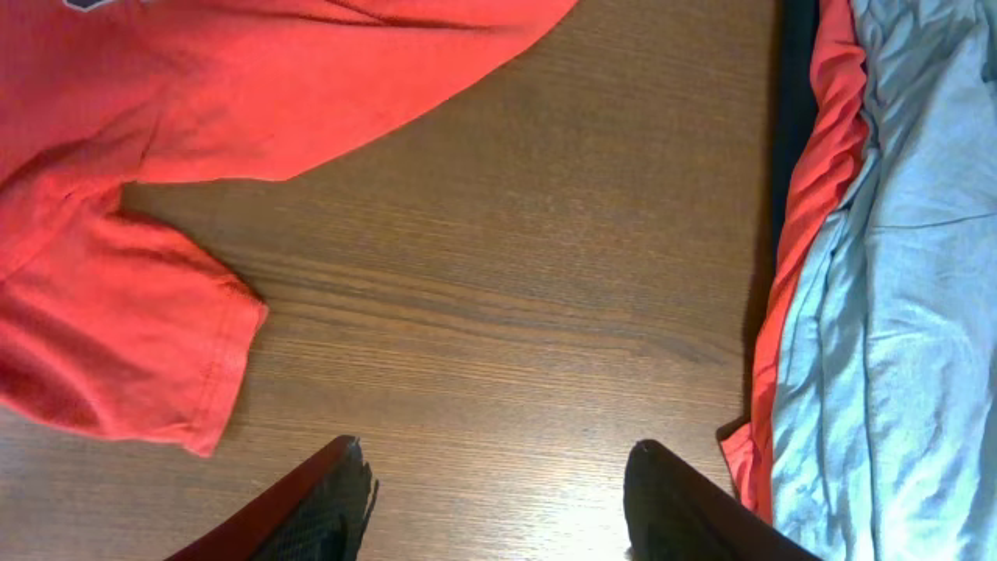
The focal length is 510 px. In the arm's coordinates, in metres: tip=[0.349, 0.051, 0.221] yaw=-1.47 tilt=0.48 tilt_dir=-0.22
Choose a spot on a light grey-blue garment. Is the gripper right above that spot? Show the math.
Light grey-blue garment: at (884, 415)
Spot straight below the gripper: (436, 342)
Gap right in the image: about 0.279 m
Gap up in the image: about -0.042 m
Image right, in the arm's axes = (cos(yaw), sin(yaw)) = (cos(-1.47), sin(-1.47)) = (0.101, -0.995)
Image up, in the arm's axes = (-sin(yaw), cos(yaw)) = (0.995, 0.101)
Move = gap right * image right + gap up * image up = 0.279 * (0.101, -0.995) + (-0.042) * (0.995, 0.101) = (-0.014, -0.282) m
Goal = tip + move = (0.349, 0.051) + (-0.014, -0.282) = (0.335, -0.231) m
Distance to move = sqrt((-0.014)^2 + (-0.282)^2) = 0.282 m
Lined up (within 0.02 m)? 0.282 >= 0.02, so no
